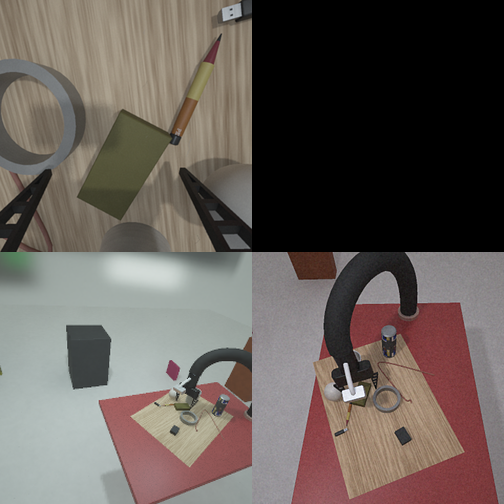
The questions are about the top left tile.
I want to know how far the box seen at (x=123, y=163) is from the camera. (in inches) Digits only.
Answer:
5.1
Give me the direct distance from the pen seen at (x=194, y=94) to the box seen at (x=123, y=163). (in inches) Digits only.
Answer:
3.0
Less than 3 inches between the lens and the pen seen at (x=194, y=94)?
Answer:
no
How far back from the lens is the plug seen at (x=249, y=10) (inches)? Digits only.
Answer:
4.3
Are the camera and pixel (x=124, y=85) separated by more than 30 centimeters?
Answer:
no
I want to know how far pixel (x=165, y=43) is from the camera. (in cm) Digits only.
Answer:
12.8
